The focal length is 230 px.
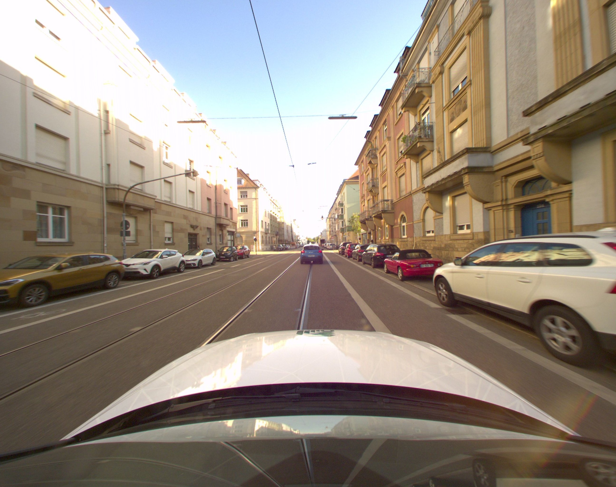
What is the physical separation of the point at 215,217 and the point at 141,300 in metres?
24.0

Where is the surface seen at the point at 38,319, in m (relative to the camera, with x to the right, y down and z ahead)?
(-6.32, 1.77, 5.32)

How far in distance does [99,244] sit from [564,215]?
21011mm

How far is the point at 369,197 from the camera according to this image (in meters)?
29.6

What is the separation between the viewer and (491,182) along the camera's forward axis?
9.42m

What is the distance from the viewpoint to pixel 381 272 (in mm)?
12075

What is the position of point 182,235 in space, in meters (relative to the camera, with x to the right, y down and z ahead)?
(-12.32, -0.60, 21.81)

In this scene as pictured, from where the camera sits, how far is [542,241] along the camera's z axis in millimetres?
3469

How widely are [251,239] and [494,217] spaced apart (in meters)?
47.9

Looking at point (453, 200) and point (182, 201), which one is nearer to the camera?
point (453, 200)

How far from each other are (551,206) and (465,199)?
3.92 m

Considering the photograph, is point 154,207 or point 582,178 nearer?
point 582,178

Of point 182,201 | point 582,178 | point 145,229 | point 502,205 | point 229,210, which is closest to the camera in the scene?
point 582,178

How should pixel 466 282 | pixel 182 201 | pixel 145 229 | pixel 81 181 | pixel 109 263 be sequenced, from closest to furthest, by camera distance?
1. pixel 466 282
2. pixel 109 263
3. pixel 81 181
4. pixel 145 229
5. pixel 182 201

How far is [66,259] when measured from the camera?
26.4 ft

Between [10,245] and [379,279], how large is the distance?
50.7ft

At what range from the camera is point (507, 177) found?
29.4 ft

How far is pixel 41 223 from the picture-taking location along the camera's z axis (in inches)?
440

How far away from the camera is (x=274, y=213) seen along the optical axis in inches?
2792

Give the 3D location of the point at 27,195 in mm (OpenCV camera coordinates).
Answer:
(-12533, -2009, 10135)

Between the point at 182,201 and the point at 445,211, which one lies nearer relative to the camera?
the point at 445,211

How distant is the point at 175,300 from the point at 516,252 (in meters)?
8.05

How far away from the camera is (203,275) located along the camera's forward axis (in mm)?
12388
